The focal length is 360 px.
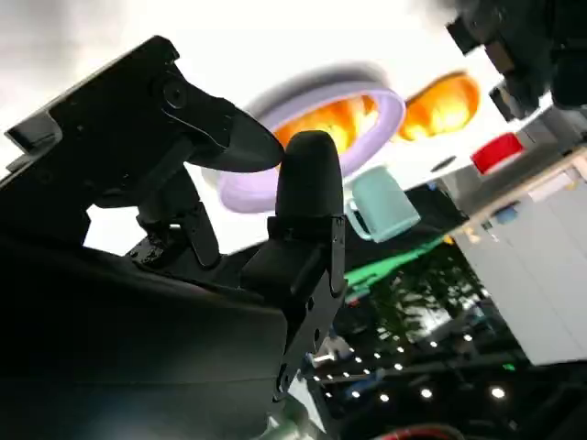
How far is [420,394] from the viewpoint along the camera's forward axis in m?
4.59

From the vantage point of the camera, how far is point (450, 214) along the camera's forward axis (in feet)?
3.94

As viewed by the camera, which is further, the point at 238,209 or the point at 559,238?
the point at 559,238

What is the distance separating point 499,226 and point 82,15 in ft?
9.15

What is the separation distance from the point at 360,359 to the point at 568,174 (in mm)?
3611

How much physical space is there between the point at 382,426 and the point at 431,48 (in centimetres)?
543.5

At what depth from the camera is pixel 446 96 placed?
1.202 feet

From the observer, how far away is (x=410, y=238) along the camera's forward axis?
43.49 inches

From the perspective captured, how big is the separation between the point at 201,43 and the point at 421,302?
4389 mm

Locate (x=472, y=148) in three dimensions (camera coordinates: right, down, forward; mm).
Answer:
(364, -151, 726)

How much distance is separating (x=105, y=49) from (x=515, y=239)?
9.087 ft

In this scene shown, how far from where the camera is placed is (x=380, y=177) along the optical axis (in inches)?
21.33

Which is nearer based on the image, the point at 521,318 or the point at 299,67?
the point at 299,67

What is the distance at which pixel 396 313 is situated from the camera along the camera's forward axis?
429.8 centimetres

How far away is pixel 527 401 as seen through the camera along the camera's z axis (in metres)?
3.75

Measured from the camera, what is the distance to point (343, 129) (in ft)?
0.94

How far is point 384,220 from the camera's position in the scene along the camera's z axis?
1.725ft

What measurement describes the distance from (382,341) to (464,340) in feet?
3.10

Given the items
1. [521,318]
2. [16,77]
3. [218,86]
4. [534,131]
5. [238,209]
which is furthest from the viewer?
[521,318]

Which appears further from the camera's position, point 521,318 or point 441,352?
point 441,352

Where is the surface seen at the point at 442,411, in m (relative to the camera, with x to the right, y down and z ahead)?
(1.843, 2.333, 4.410)

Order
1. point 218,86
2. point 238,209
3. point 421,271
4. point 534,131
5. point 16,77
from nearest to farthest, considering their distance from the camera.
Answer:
1. point 16,77
2. point 218,86
3. point 238,209
4. point 534,131
5. point 421,271

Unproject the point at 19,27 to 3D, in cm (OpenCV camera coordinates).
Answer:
(-11.4, -8.2, 14.9)
